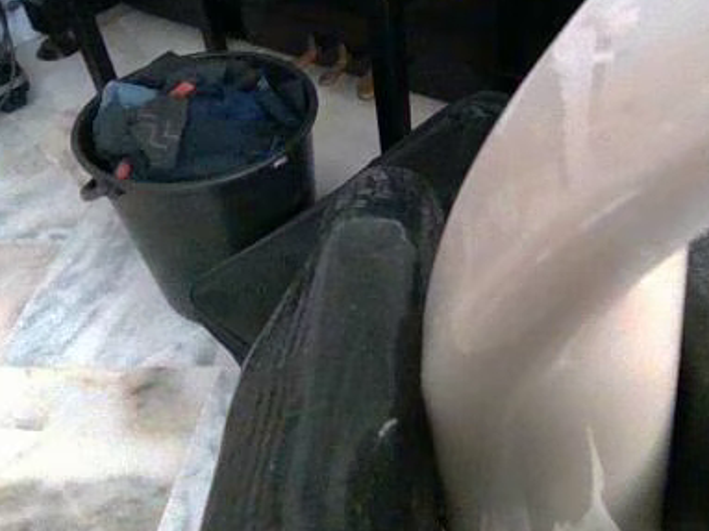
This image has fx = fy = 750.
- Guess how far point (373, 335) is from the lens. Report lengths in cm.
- 6.2 centimeters
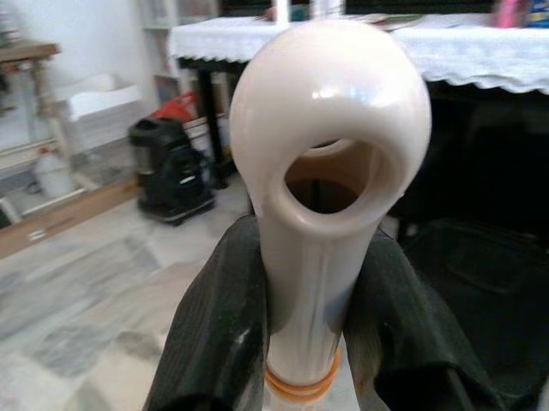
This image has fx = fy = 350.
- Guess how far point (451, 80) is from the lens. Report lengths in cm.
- 84.3 centimeters
